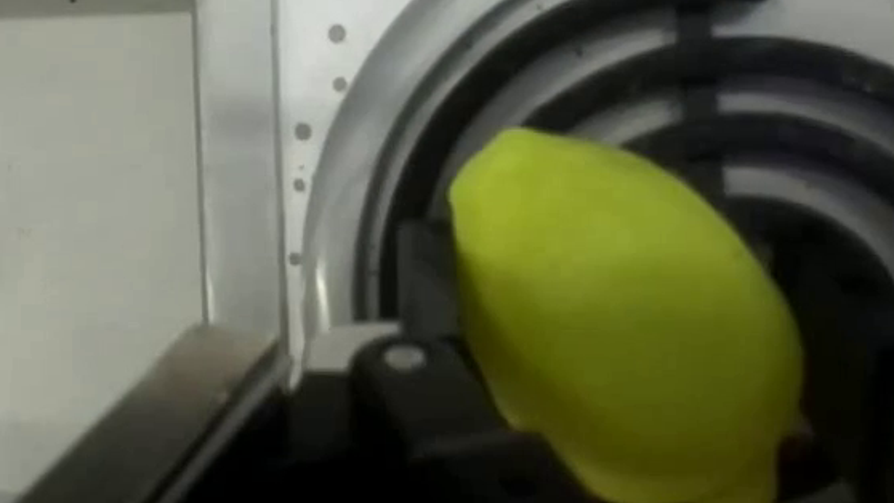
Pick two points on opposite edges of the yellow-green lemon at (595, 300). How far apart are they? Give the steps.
Physical span ≈ 5.6 cm
Opposite edges: (455, 179), (778, 458)
Span in pixels = √((778 − 455)² + (458 − 179)²) = 427 px
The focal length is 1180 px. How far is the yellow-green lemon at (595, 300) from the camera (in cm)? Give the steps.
Depth = focal length × physical span ÷ span in pixels = 1180 × 5.6 ÷ 427 = 15.5 cm
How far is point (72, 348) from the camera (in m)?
0.292
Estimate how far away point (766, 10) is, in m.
0.173
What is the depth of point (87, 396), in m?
0.291
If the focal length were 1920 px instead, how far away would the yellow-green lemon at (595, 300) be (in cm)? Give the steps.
Depth = focal length × physical span ÷ span in pixels = 1920 × 5.6 ÷ 427 = 25.2 cm
